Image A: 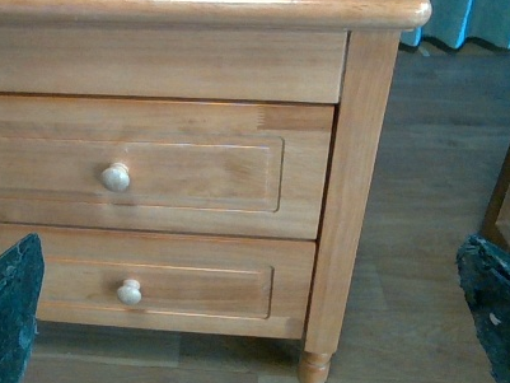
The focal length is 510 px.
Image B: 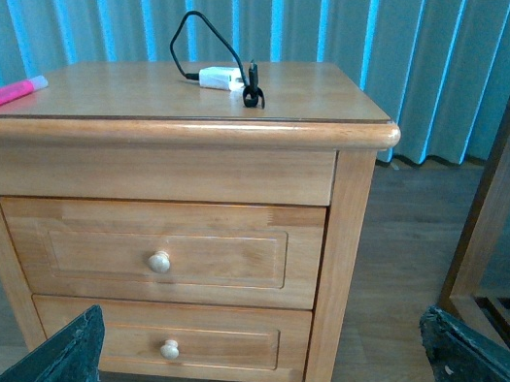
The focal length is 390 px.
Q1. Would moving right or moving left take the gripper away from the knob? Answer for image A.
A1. Right

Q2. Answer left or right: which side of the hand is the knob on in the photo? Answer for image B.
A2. Left

